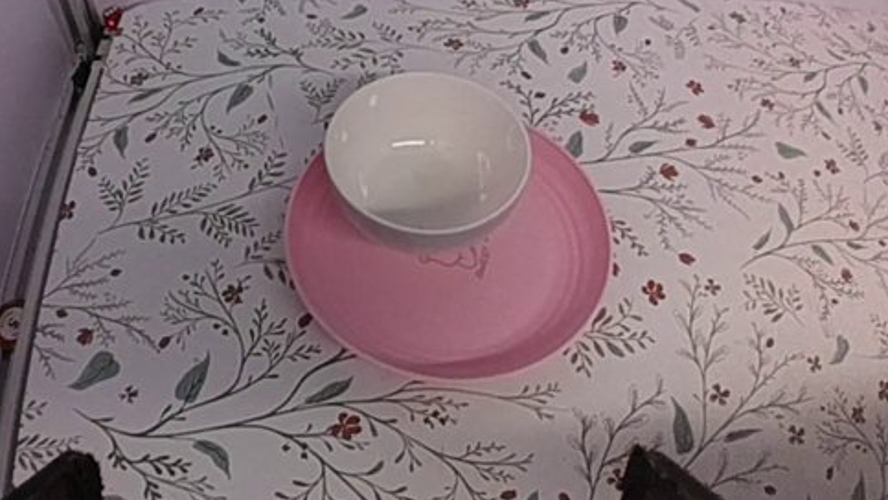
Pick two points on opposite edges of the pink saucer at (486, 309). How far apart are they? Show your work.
Real size ≈ 19.1 cm
Opposite edges: (295, 277), (611, 244)
Apparent size = √((611 - 295)² + (277 - 244)²) = 318 px
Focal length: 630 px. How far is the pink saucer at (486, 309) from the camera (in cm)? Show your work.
Depth = focal length × real size / apparent size = 630 × 19.1 / 318 = 37.8 cm
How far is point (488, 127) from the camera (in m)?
0.38
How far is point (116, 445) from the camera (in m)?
0.31
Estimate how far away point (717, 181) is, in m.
0.42
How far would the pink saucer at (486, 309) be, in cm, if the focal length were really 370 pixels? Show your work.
Depth = focal length × real size / apparent size = 370 × 19.1 / 318 = 22.2 cm
